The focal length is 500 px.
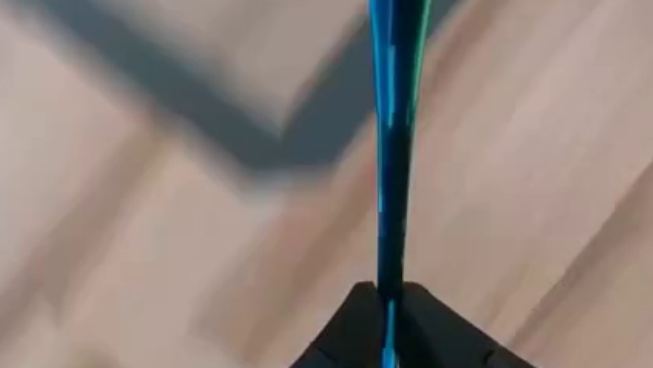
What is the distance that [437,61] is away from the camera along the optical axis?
175 millimetres

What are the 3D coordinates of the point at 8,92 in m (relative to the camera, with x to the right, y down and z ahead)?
(-0.116, -0.033, 0.190)

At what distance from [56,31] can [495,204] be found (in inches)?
6.66

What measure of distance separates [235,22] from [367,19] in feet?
0.152

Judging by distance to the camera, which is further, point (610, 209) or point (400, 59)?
point (610, 209)

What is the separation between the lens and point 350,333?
0.255 ft

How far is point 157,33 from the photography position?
0.605ft

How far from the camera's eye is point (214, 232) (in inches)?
7.17

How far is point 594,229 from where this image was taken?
16.9 cm

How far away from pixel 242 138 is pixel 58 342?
0.343 ft

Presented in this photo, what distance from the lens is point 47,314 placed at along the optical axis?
18.8 centimetres

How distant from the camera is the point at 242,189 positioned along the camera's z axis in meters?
0.181

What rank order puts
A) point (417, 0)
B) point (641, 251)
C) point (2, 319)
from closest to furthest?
point (417, 0) → point (641, 251) → point (2, 319)

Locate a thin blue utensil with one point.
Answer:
[386,141]

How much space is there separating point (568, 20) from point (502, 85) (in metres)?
0.031

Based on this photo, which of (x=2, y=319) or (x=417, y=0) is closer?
(x=417, y=0)

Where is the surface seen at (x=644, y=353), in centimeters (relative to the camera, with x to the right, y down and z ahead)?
(11.2, 6.0, 16.7)

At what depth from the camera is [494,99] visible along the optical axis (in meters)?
0.173
